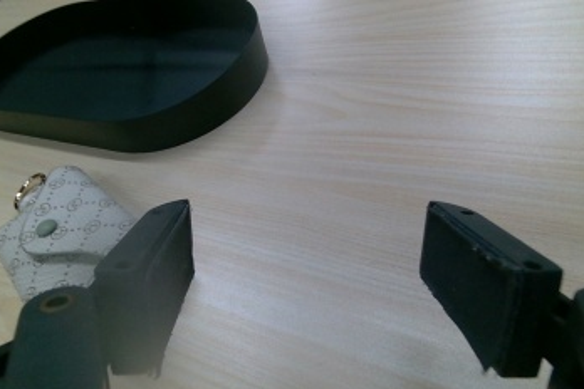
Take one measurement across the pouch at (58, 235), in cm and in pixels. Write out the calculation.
Physical span ≈ 6.4 cm
Edge pixels: (18, 290), (95, 185)
Span in pixels = √((95 − 18)² + (290 − 185)²) = 130 px
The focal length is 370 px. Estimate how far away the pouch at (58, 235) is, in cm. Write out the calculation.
Depth = focal length × physical span ÷ span in pixels = 370 × 6.4 ÷ 130 = 18.2 cm
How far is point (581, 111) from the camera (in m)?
0.179
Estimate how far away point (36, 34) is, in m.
0.379
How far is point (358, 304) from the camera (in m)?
0.151
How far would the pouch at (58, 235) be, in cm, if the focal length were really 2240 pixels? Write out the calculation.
Depth = focal length × physical span ÷ span in pixels = 2240 × 6.4 ÷ 130 = 110.3 cm
